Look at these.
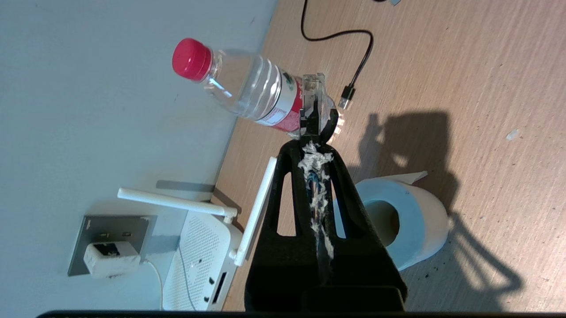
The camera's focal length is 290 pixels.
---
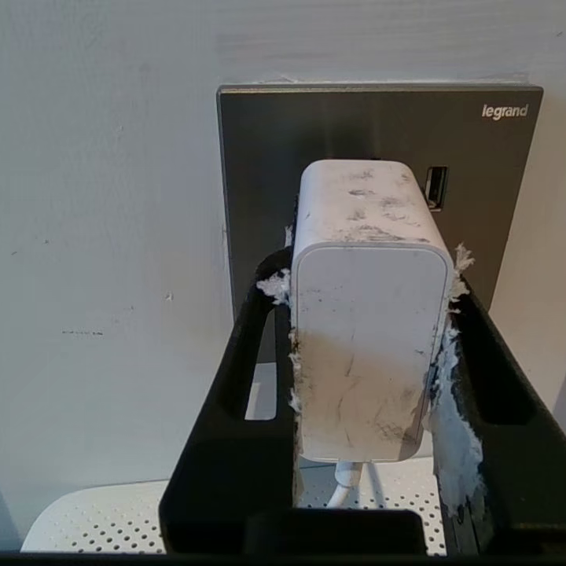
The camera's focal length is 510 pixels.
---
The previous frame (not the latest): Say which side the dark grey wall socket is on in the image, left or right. left
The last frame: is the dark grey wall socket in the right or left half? right
